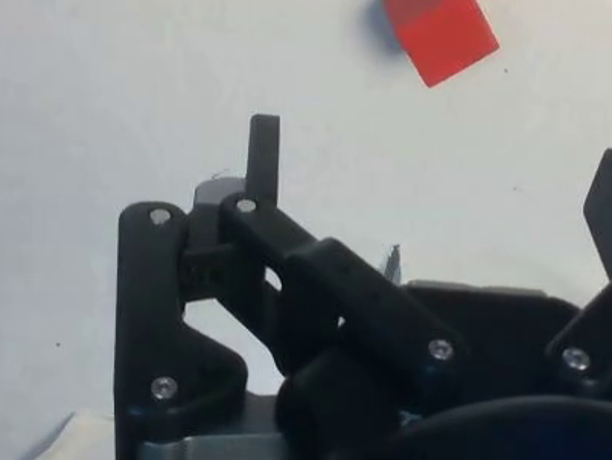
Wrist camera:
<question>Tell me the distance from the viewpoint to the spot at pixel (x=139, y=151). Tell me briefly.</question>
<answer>About 0.648 m.</answer>
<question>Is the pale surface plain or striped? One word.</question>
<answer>Plain</answer>
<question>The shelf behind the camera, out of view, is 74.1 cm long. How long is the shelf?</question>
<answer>74.1 cm</answer>
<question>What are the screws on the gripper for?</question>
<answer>They fasten the gripper's parts together.</answer>
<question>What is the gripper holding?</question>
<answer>The gripper doesn't appear to be holding anything.</answer>
